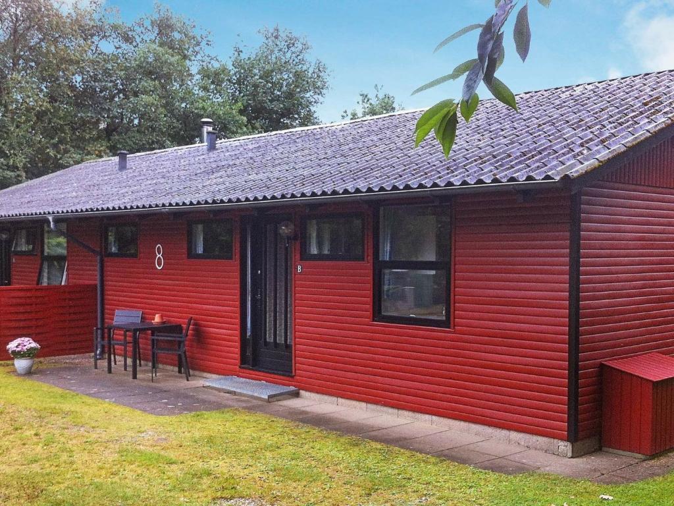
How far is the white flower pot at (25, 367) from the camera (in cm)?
1036.7
